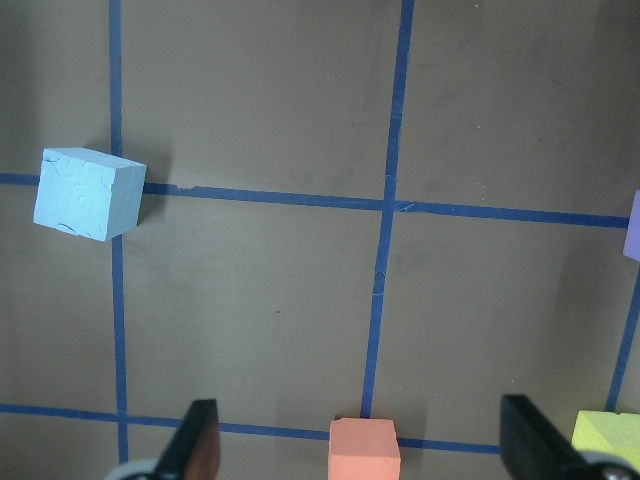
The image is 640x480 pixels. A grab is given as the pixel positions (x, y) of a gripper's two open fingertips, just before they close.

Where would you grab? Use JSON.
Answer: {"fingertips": [[80, 238], [82, 135]]}

